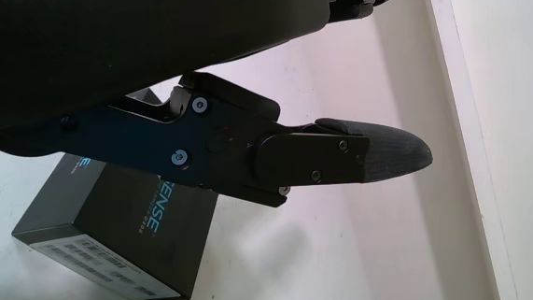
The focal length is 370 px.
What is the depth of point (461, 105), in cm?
45.4
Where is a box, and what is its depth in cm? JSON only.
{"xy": [129, 229], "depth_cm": 16.2}
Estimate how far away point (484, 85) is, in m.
0.481
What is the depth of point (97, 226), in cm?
14.8
